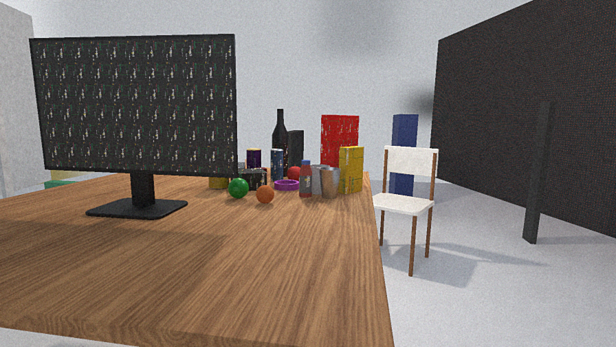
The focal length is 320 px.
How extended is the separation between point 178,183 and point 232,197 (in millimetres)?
335

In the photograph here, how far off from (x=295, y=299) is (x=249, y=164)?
103.1 cm

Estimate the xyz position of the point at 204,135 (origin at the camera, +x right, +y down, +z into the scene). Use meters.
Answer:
(-0.271, -0.098, 0.844)

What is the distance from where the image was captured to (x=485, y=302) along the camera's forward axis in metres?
1.907

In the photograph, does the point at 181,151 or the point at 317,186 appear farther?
the point at 317,186

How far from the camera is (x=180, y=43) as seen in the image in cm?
81.2

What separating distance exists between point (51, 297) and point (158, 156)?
46.6 cm

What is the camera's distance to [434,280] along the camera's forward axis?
85.02 inches

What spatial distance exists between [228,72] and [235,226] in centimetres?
38.3

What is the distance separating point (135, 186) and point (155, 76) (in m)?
0.312

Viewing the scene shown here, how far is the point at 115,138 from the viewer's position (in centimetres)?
88.3

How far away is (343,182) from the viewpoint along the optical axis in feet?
3.721

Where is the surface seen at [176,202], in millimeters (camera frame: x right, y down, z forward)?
(-390, 86, 952)

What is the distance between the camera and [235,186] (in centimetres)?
101.9

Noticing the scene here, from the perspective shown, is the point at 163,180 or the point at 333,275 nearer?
the point at 333,275

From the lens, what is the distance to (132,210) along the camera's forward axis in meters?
0.869

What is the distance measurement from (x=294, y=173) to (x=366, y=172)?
457 millimetres

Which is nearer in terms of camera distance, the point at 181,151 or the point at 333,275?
the point at 333,275

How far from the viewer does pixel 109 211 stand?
0.859 meters

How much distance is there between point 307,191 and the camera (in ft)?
3.536

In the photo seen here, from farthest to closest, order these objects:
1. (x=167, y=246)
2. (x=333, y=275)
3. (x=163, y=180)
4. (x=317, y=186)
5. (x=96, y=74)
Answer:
1. (x=163, y=180)
2. (x=317, y=186)
3. (x=96, y=74)
4. (x=167, y=246)
5. (x=333, y=275)

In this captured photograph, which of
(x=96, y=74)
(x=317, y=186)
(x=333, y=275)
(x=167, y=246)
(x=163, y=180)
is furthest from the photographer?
(x=163, y=180)

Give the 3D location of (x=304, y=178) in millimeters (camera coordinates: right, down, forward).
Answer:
(-13, 17, 1070)
